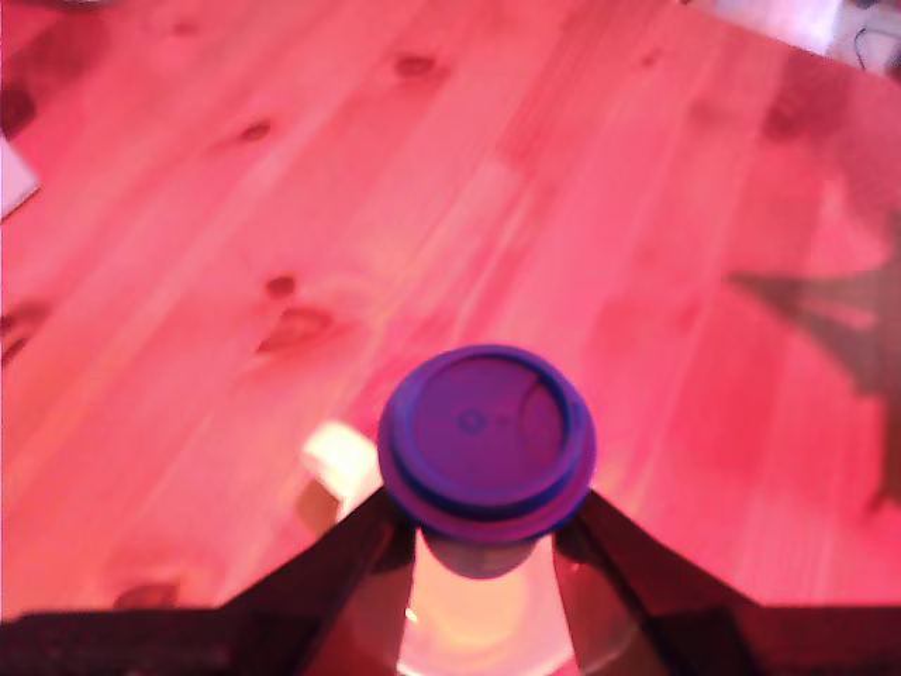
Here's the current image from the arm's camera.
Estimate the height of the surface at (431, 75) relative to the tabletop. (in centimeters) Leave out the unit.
0.0
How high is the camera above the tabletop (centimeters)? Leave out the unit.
27.4
